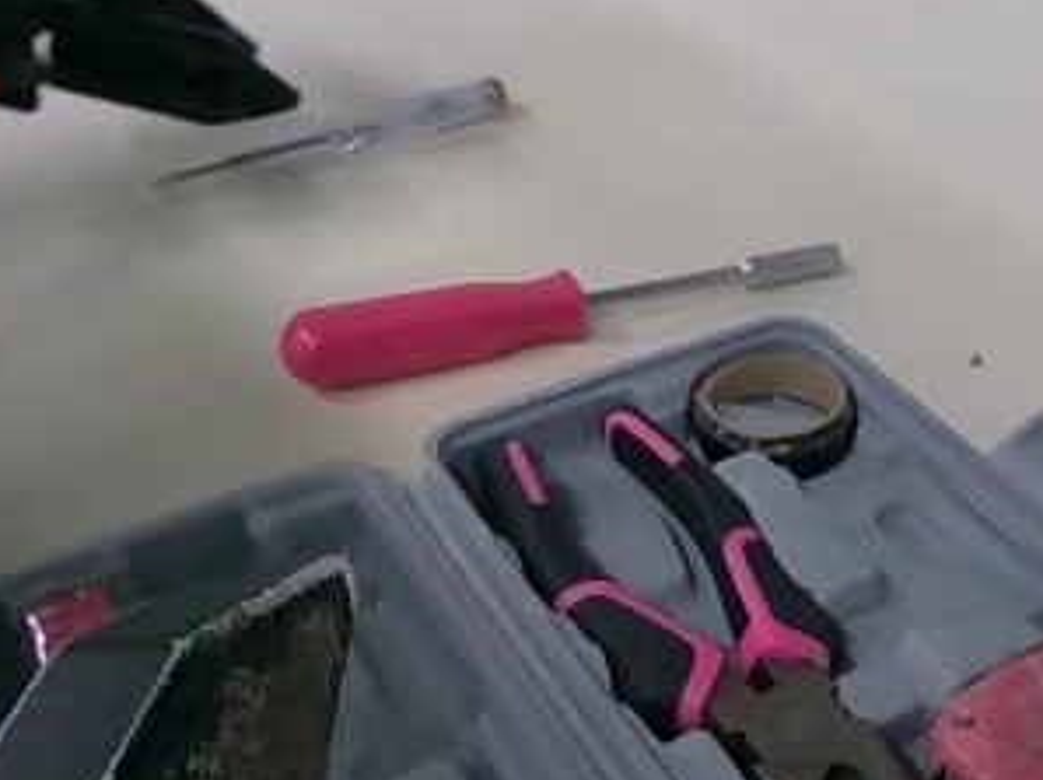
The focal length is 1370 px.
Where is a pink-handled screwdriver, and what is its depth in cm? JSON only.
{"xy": [383, 341], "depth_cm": 37.7}
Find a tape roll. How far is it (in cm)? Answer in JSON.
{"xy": [803, 445], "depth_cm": 33.4}
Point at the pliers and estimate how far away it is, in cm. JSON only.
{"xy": [817, 764], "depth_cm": 26.3}
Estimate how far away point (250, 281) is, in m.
0.424
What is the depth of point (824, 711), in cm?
27.3
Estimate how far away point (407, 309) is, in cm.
38.1
